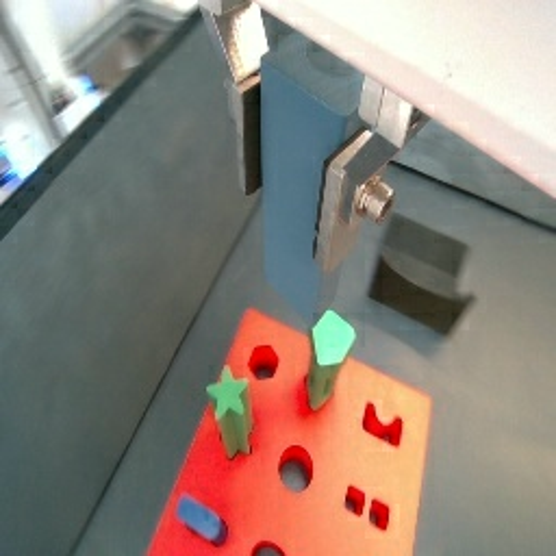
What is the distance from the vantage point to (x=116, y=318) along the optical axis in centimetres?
40.3

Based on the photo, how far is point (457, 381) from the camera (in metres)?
0.443

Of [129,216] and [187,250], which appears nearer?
[129,216]

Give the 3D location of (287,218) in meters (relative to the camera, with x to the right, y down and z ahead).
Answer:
(0.008, -0.022, 0.164)

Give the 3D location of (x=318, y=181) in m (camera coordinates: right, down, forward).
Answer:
(0.019, -0.030, 0.136)

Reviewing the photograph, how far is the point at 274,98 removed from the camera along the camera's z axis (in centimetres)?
12.7

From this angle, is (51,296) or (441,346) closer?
(51,296)

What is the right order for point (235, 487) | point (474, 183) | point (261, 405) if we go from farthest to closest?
point (474, 183), point (261, 405), point (235, 487)

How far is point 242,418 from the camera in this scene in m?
0.279

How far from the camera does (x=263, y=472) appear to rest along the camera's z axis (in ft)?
1.141

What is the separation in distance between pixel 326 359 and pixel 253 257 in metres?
0.261

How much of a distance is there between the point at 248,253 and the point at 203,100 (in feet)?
0.602

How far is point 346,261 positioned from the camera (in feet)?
1.724

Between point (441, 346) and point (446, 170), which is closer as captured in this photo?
point (441, 346)

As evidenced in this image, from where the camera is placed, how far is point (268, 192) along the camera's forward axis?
0.163 metres

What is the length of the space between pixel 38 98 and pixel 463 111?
0.615 m

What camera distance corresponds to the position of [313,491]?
13.37 inches

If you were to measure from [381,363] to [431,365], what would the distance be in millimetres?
67

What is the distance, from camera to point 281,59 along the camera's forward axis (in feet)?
0.406

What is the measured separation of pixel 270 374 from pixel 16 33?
51.3cm

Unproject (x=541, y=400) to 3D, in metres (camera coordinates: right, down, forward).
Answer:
(0.347, 0.116, 0.432)

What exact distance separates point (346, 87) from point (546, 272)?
0.569m

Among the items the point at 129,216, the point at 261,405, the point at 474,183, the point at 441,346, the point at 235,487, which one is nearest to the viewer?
the point at 235,487
